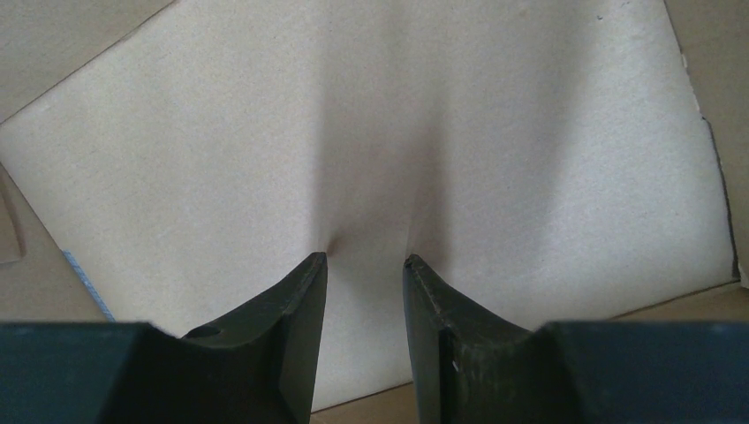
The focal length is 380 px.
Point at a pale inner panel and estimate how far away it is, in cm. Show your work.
Location: (353, 132)
Edge pixels: (75, 260), (684, 68)
Apparent span = sqrt((684 - 75)**2 + (260 - 68)**2) = 639 px
True span ~ 25.1 cm
Depth = focal length * true span / apparent span = 380 * 25.1 / 639 = 14.9 cm
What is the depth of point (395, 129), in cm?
13.7
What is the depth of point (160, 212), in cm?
16.2
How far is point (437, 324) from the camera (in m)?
0.079
